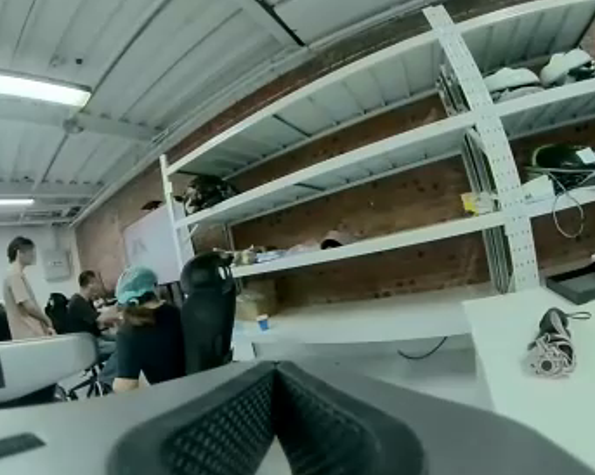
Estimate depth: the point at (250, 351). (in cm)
roughly 221 cm
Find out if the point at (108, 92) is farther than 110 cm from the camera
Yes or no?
yes
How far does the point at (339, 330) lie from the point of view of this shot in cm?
roughly 134 cm
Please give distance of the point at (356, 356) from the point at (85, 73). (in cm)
roughly 321 cm
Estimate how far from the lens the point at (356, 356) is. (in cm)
roughly 181 cm
